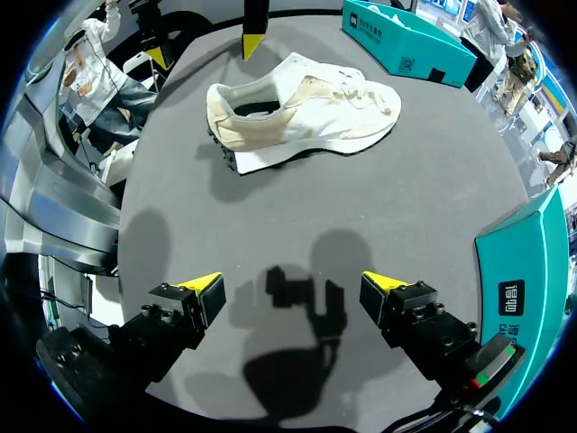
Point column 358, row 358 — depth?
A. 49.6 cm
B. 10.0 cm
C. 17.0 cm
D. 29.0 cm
C
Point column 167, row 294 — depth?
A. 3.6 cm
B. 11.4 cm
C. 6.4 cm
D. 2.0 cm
C
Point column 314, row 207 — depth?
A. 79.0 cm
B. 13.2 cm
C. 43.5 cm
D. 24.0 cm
D
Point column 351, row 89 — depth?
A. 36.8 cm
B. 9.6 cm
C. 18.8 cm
C
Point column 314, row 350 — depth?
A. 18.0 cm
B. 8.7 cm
A
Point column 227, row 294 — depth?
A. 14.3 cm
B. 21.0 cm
B
